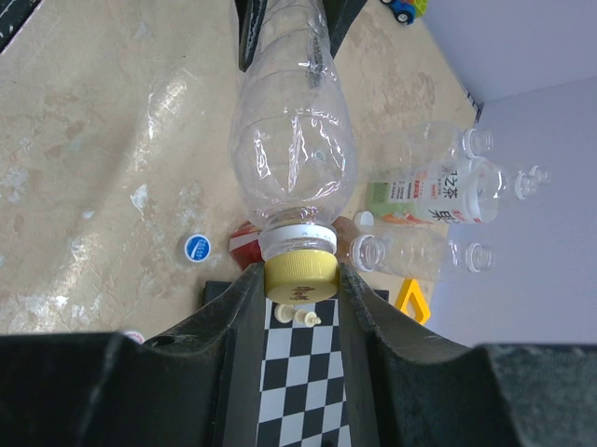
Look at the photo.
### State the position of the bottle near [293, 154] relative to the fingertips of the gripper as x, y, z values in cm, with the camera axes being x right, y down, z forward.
(-0.4, -4.9, 0.1)

